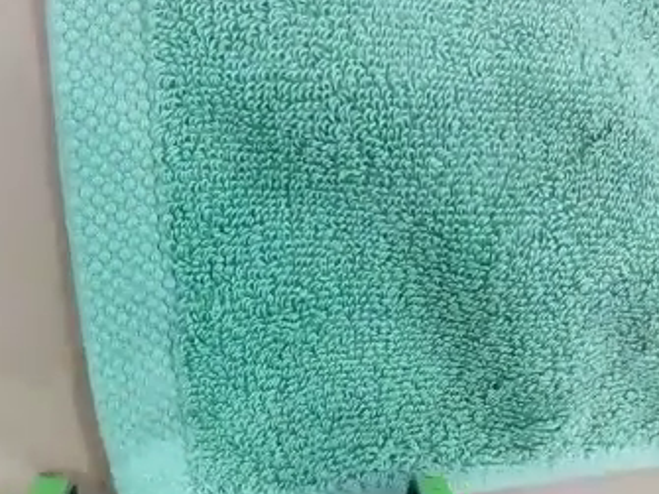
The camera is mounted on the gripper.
(1) How far from the camera would you say the surface at column 557, row 223 is? Tell me briefly.
Solution: 14.6 centimeters.
(2) The surface at column 384, row 292 is less than 30 centimeters from camera, true?
Solution: Yes.
(3) From where this photo was taken, how far away is the surface at column 333, row 311? Answer in a sentence.
Solution: The depth is 13.8 centimeters.
(4) The surface at column 56, row 219 — depth? Tell me briefly.
Solution: About 12.1 centimeters from the camera.
(5) Need depth of the surface at column 311, row 136 from the camera. Tell me briefly.
Solution: Approximately 12.9 centimeters.
